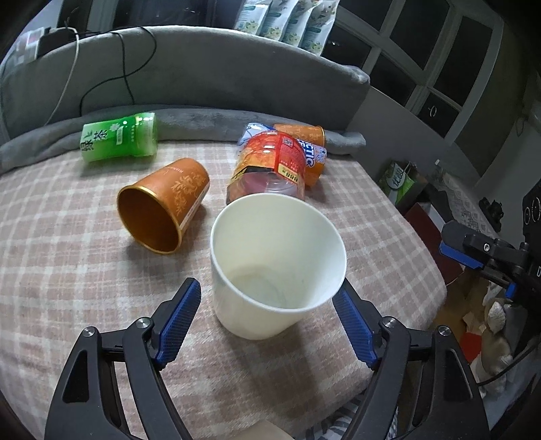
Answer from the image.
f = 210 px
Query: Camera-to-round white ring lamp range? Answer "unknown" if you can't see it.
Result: unknown
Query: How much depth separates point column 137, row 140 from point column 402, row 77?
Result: Around 84 cm deeper.
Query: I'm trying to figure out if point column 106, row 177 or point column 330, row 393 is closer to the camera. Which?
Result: Point column 330, row 393, it seems.
